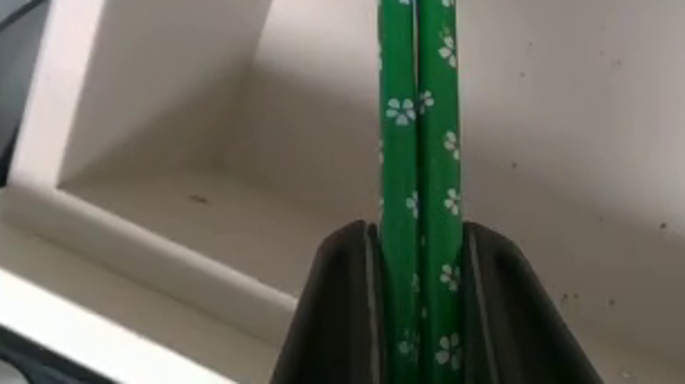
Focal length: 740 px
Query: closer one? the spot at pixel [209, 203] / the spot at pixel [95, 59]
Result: The spot at pixel [95, 59].
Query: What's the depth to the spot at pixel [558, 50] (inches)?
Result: 13.5 inches.
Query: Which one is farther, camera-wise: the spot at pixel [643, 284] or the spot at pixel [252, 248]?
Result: The spot at pixel [643, 284].
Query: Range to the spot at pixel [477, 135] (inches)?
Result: 13.9 inches.
